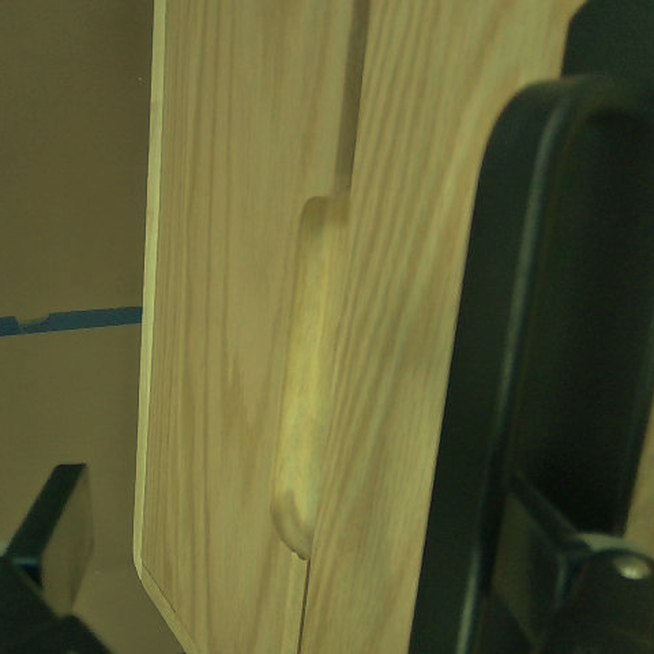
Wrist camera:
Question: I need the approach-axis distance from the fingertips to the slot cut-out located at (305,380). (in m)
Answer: 0.068 metres.

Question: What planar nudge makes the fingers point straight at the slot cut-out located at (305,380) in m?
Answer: Right 0.012 metres, then up 0.005 metres.

